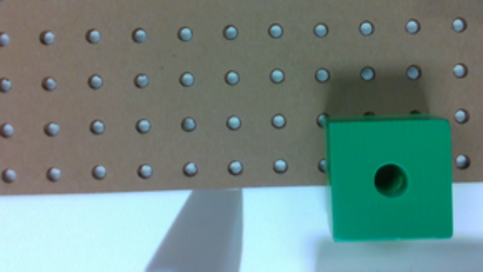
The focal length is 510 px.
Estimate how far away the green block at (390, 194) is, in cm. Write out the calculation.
Physical size ~ 5.9 cm
Edges: (387, 118), (392, 240)
Apparent size = sqrt((392 - 387)**2 + (240 - 118)**2) = 122 px
Depth = focal length * physical size / apparent size = 510 * 5.9 / 122 = 24.7 cm
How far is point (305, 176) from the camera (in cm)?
27.8
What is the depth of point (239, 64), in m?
0.277
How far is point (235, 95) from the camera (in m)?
0.277
